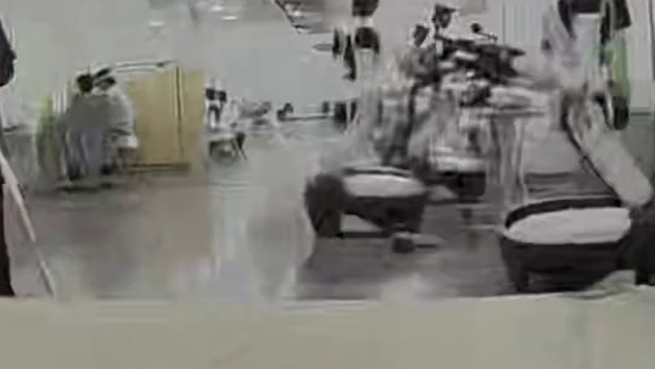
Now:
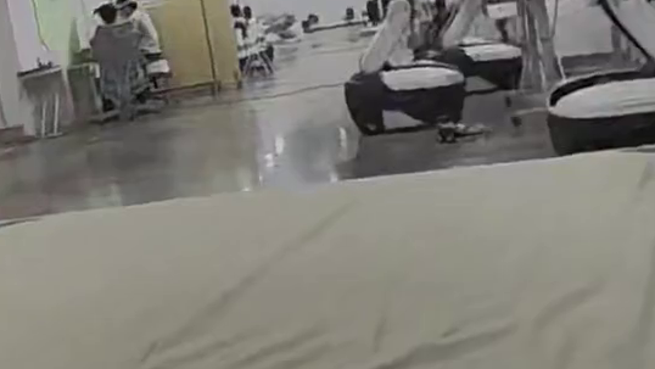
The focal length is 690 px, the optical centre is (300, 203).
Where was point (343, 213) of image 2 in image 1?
[269, 337]
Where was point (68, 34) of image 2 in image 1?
[44, 98]
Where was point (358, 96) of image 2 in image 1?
[317, 198]
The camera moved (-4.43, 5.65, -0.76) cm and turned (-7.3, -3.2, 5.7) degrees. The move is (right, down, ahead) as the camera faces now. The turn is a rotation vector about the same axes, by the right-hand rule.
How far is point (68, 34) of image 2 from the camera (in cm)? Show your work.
Match in image 1: (44, 98)
Lens distortion: too large to triangulate
Depth by eye ≈ 769.8 cm
